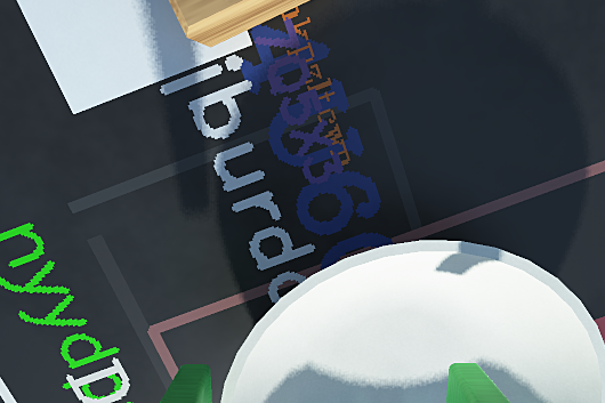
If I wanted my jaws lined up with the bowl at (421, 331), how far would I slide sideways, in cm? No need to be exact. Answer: 3 centimeters to the right
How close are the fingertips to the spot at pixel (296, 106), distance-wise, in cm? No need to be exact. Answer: 8 centimeters
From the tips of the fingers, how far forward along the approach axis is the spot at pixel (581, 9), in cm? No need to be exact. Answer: 3 centimeters
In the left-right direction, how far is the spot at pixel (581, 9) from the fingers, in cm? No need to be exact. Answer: 7 centimeters to the right
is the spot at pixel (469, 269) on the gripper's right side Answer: yes
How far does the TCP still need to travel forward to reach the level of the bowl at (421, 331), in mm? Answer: 25 millimeters
